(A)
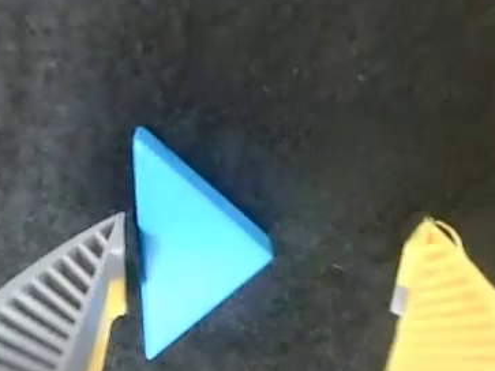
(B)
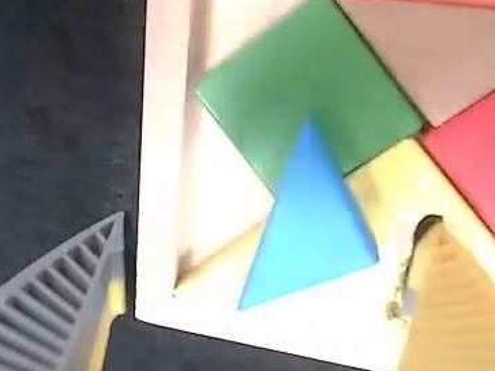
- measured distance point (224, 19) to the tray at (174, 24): 0.011 meters.
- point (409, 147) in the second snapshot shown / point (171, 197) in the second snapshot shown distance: 0.055 meters.
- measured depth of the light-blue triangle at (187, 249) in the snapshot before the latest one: 0.115 meters.
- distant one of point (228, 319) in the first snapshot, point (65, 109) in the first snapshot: Point (228, 319) in the first snapshot.
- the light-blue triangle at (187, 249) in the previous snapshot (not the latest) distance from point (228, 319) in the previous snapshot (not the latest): 0.021 meters.
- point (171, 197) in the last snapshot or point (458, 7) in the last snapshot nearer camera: Point (458, 7) in the last snapshot.
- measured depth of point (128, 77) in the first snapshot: 0.103 meters.
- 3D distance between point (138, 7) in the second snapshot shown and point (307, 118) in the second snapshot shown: 0.045 meters.
